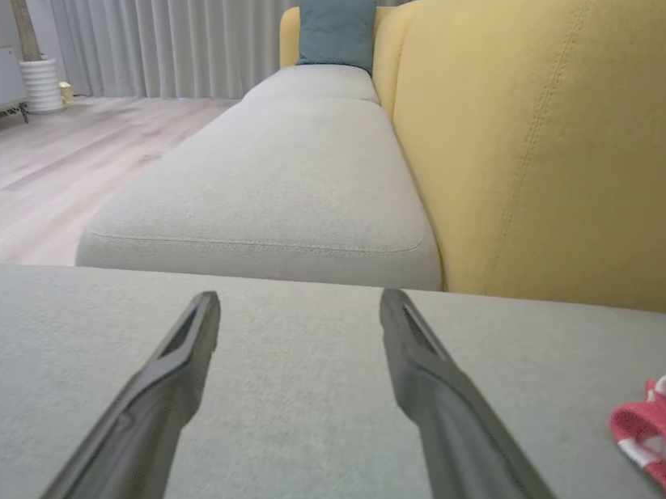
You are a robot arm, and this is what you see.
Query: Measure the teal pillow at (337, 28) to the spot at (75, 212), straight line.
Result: It's about 1.86 meters.
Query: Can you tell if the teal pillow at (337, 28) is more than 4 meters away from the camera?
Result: No.
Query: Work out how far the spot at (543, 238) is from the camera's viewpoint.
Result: It's about 0.48 meters away.
